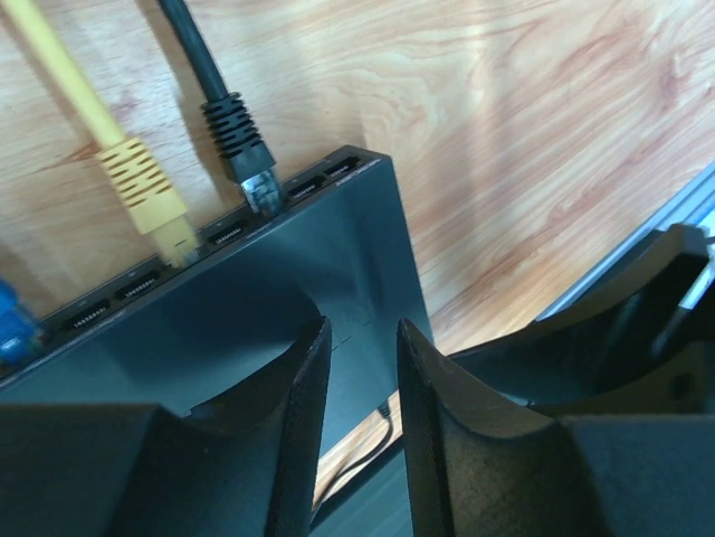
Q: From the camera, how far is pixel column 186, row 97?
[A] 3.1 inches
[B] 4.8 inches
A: [B] 4.8 inches
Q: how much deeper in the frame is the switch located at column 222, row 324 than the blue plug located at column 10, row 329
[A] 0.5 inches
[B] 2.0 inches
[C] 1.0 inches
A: [C] 1.0 inches
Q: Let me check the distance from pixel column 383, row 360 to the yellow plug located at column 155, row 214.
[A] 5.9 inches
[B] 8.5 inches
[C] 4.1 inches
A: [C] 4.1 inches
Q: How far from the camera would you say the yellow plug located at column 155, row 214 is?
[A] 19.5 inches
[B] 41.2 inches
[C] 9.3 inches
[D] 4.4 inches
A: [D] 4.4 inches
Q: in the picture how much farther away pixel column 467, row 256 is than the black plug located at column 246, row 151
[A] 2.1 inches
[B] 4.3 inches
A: [B] 4.3 inches
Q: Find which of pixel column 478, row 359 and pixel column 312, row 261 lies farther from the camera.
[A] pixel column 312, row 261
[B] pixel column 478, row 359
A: [B] pixel column 478, row 359
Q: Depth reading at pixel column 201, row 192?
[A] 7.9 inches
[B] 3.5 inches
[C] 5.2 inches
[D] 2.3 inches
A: [C] 5.2 inches
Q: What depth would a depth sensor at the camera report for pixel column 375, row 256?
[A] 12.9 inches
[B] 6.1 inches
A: [B] 6.1 inches
